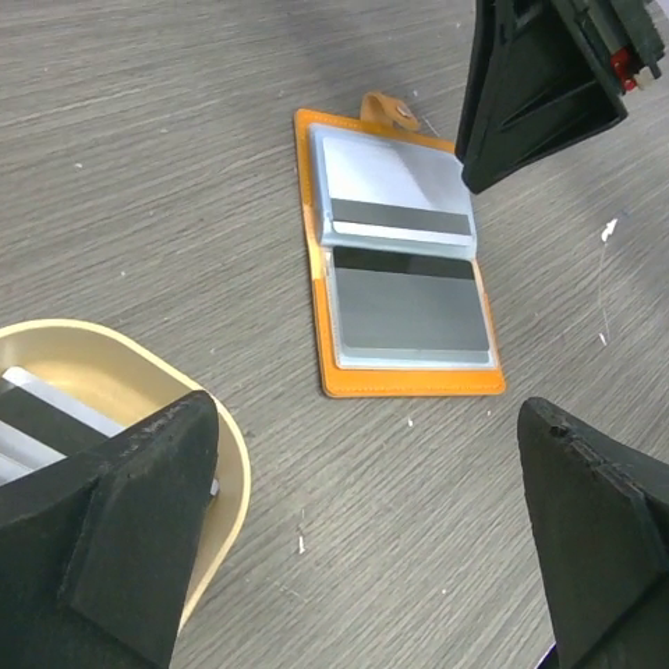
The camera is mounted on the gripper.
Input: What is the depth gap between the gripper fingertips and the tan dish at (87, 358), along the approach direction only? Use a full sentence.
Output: For the fingertips to be even with the tan dish at (87, 358), the arm must advance 5.0cm.
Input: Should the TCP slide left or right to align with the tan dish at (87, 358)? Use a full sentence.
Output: The lateral correction needed for the tan dish at (87, 358) is to the left.
